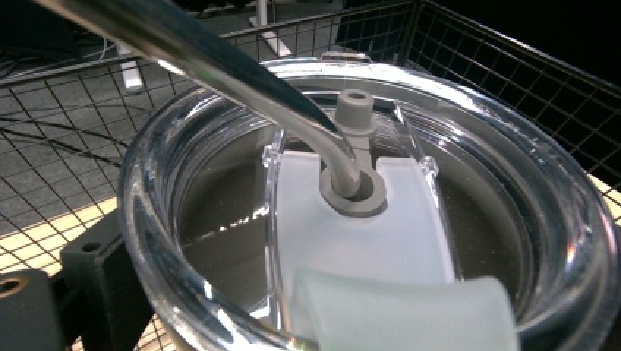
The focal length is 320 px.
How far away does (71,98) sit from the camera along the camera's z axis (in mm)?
1363

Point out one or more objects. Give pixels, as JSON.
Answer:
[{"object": "straw", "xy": [220, 62]}, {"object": "frosted slider", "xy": [366, 247]}, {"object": "grey grommet", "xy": [353, 192]}]

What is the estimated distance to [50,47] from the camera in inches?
54.57
